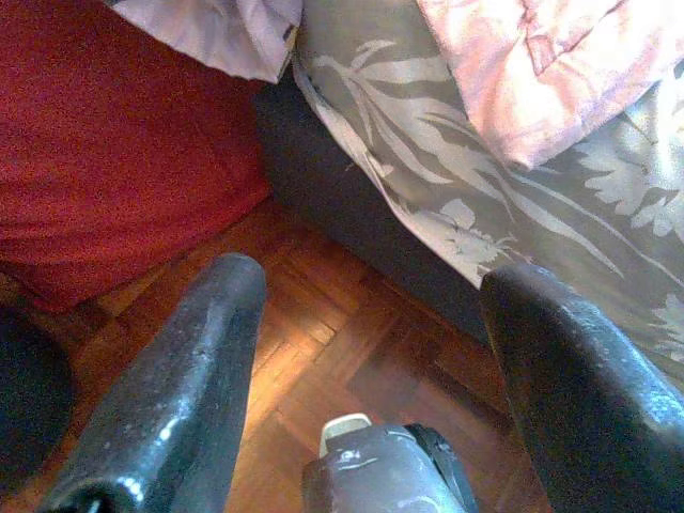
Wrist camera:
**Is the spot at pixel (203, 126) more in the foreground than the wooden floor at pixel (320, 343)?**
Yes.

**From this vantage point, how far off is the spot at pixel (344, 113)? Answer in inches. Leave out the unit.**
15.2

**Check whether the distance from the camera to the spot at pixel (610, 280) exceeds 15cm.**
Yes.

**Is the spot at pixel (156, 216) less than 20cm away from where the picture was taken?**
No.

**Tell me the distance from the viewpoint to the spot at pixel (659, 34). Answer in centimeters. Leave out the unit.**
20.6

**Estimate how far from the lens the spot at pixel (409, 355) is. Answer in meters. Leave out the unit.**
0.574

